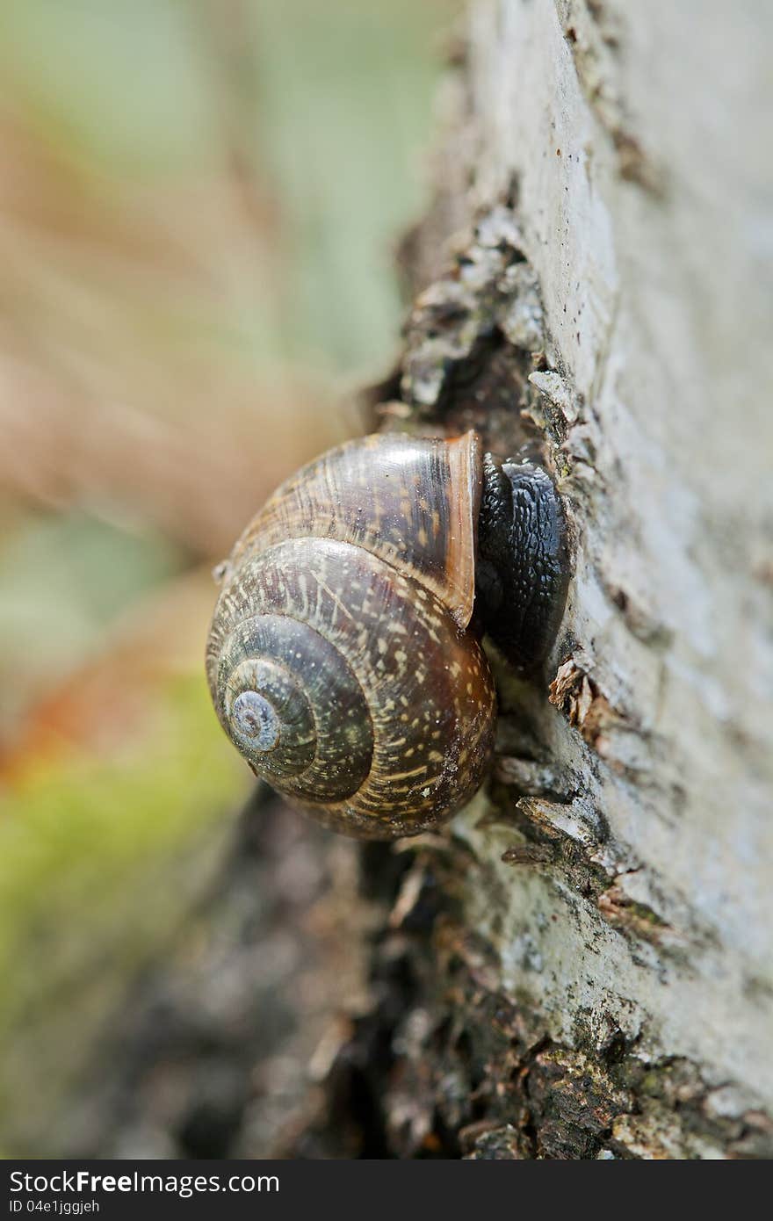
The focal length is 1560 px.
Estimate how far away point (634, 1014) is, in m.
0.075
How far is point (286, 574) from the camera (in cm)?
8.3
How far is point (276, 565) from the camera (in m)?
0.083
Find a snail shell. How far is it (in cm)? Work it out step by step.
Pixel: (360, 638)
Edges: (350, 832), (372, 436)
Span in pixels = √((372 - 350)² + (832 - 436)²) = 397 px
Actual span ≈ 2.1 cm
Distance from the camera = focal length · actual span / span in pixels = 1560 · 2.1 / 397 = 8.3 cm
